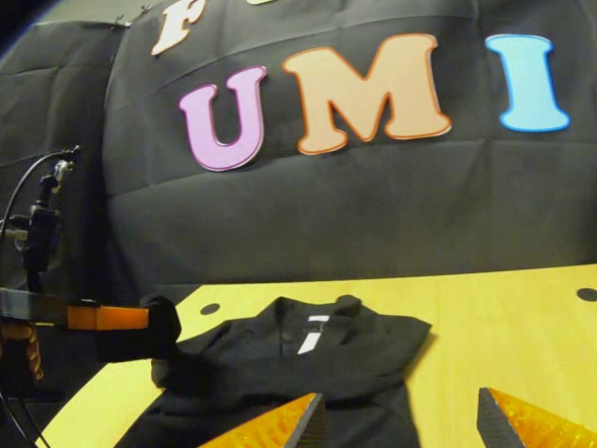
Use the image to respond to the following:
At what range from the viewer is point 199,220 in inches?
37.79

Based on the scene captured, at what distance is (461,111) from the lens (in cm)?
61.8

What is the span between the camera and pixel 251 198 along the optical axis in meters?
0.875

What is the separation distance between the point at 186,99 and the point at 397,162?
0.653m

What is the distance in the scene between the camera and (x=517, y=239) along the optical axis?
2.006ft

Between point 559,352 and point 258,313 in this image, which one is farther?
point 258,313

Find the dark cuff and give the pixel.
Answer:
(163, 330)

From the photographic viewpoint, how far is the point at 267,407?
1.198 ft

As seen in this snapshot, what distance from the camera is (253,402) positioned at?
376 millimetres

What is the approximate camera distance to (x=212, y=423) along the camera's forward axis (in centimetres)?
34.8

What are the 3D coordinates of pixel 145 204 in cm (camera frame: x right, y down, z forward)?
(-53.5, -10.1, 104.1)

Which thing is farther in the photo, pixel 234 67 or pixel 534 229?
pixel 234 67

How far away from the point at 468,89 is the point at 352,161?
0.326m

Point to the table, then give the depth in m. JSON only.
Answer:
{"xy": [584, 367], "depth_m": 0.253}

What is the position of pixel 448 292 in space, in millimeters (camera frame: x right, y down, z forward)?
(295, 148, 581)

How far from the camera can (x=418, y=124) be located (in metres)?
0.667

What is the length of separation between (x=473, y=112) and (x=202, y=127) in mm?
695

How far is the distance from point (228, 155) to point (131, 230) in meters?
0.536

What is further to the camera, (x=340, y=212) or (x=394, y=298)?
(x=340, y=212)
